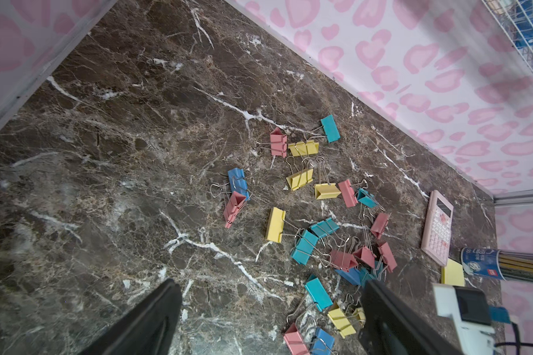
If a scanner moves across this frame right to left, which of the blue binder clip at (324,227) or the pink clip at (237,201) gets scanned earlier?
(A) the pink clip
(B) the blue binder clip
B
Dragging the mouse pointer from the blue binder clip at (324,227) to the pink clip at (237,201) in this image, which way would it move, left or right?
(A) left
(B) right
A
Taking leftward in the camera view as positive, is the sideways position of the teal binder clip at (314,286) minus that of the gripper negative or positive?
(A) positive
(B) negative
B
